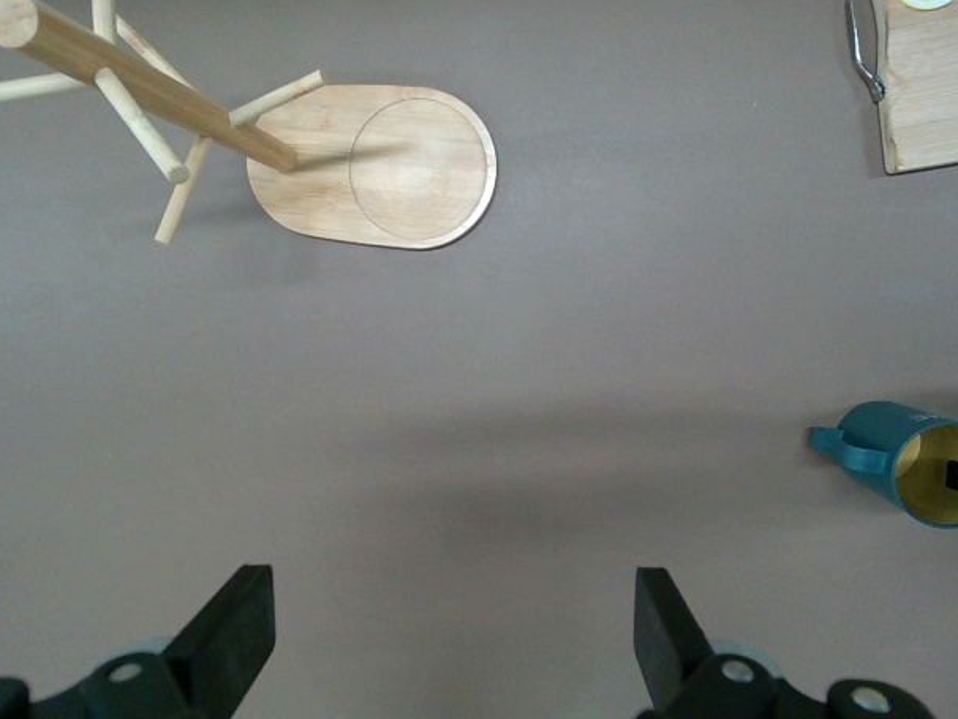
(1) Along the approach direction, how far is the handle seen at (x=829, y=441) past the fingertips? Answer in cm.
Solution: roughly 33.2 centimetres
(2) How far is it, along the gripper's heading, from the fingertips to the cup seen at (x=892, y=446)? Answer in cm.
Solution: roughly 28.2 centimetres
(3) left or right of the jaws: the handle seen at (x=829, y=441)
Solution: right
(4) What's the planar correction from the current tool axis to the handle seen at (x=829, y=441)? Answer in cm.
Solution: 28.3 centimetres right / 4.5 centimetres down
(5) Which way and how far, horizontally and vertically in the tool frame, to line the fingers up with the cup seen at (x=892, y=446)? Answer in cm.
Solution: 30.3 centimetres right / 3.6 centimetres down
